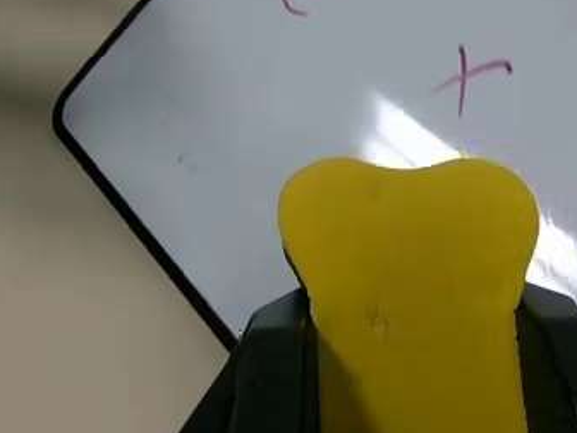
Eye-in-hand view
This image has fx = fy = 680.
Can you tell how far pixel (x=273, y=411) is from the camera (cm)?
Approx. 7.0 cm.

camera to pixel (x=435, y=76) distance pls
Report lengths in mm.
Approx. 198 mm.

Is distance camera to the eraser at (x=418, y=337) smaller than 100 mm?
Yes.

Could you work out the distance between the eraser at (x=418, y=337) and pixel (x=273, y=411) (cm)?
Approx. 2.4 cm.

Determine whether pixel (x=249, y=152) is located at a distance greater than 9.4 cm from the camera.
Yes.

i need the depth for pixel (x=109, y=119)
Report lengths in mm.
Approx. 251 mm.

